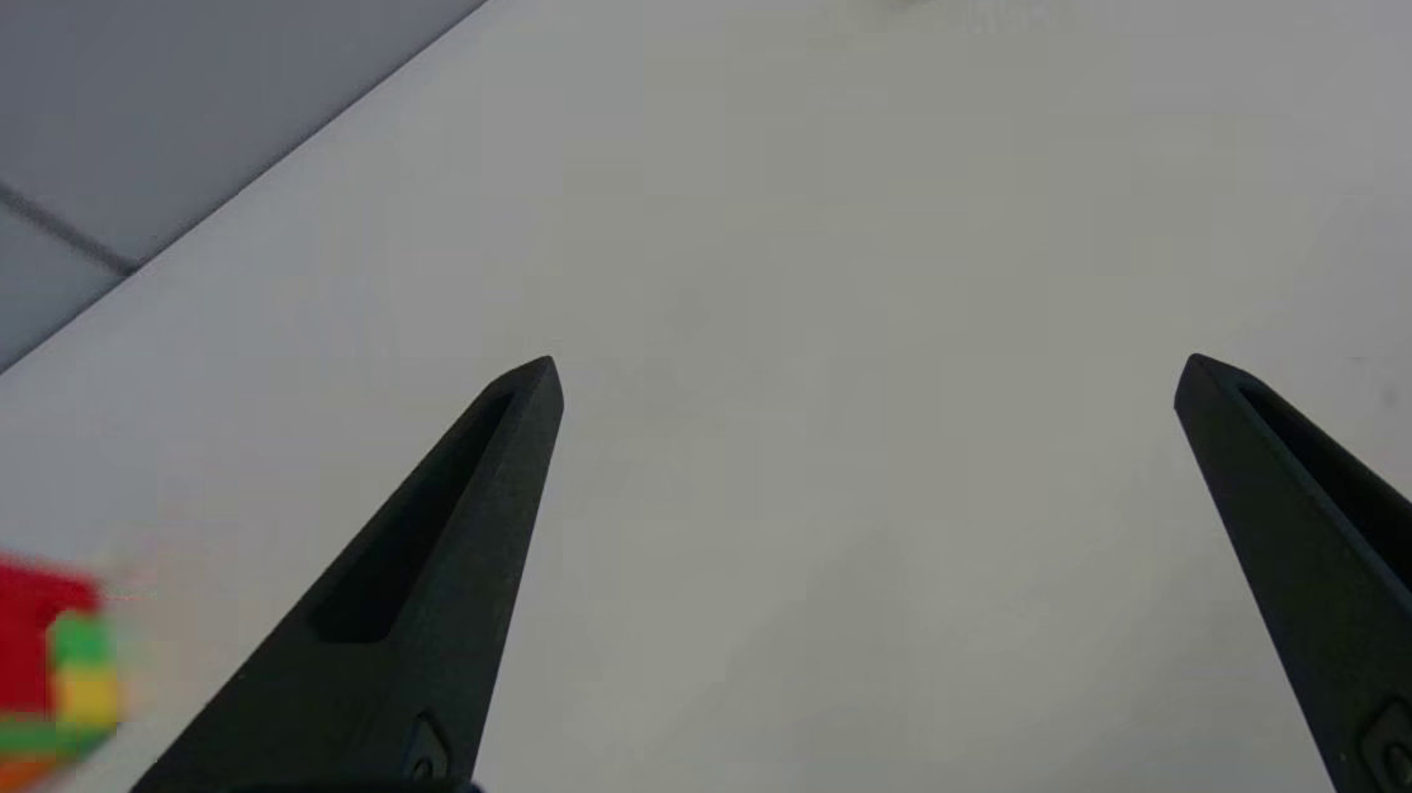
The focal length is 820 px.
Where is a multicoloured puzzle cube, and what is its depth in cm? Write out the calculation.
Pixel: (46, 661)
Opposite edges: (57, 570), (57, 769)
Apparent span = 769 - 570 = 199 px
Physical span ≈ 6.5 cm
Depth = focal length × physical span / apparent span = 820 × 6.5 / 199 = 26.8 cm
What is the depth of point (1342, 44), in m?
0.289
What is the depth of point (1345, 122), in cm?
27.6
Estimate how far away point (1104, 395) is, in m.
0.250
